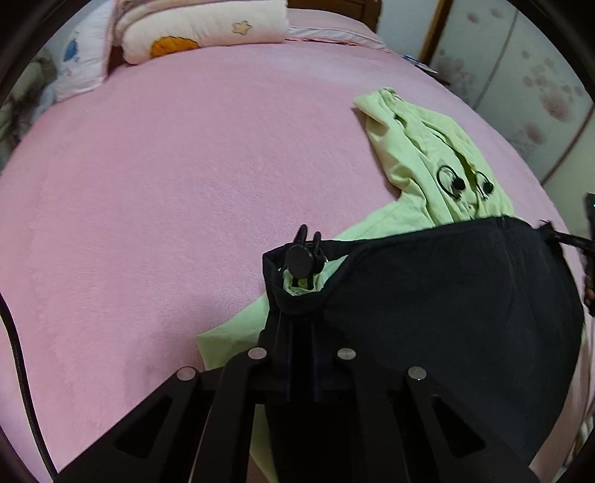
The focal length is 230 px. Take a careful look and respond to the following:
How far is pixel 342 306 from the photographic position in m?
0.135

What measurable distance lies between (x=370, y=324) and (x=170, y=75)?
0.588 metres

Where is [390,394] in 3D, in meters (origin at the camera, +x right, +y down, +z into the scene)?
(0.031, 0.048, 0.062)

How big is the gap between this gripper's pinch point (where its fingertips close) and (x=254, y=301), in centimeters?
2.7

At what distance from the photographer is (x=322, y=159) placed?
21.4 centimetres

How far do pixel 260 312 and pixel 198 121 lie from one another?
0.790 feet

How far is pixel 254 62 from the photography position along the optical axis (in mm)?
391

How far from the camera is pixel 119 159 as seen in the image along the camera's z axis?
0.187 metres

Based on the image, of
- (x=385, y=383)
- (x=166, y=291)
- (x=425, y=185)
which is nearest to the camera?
(x=385, y=383)

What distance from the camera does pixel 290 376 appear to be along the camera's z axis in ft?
0.230

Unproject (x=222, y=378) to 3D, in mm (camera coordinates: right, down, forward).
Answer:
(-24, 41, 63)

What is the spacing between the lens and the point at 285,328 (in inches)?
3.73

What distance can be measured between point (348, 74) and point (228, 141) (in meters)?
0.414

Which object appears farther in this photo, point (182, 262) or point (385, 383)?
point (182, 262)

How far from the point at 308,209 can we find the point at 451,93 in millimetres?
996

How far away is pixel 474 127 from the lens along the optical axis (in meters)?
0.406

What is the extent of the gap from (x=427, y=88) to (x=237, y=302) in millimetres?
832

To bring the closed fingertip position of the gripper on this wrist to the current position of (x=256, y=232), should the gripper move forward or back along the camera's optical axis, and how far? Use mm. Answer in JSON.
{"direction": "forward", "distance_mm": 31}

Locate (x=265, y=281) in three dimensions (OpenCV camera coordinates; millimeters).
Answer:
(-19, 18, 139)

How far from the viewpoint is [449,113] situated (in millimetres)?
410

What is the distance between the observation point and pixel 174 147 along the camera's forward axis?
202mm

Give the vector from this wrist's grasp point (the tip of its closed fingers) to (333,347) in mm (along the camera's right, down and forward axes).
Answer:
(15, 3, -46)

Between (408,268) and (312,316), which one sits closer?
(312,316)

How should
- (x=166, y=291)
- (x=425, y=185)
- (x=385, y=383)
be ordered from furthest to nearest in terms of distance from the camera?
(x=425, y=185) → (x=166, y=291) → (x=385, y=383)

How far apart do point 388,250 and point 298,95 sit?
286mm

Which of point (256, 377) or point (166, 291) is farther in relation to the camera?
point (166, 291)

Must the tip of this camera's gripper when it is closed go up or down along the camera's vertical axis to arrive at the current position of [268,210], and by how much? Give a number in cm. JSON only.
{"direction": "up", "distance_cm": 6.7}
